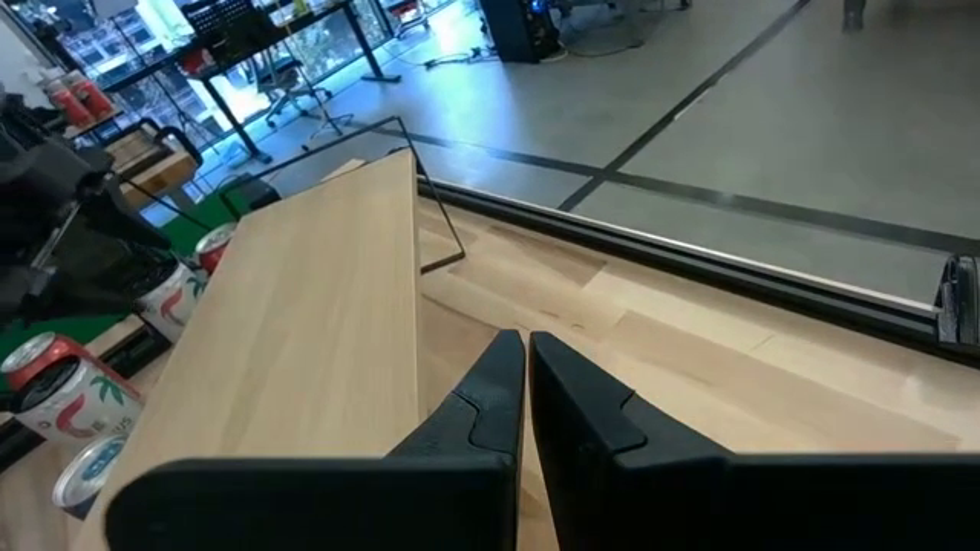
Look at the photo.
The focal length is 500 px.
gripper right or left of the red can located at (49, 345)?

right

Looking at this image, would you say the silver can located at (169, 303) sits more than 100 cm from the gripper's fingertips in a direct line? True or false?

false

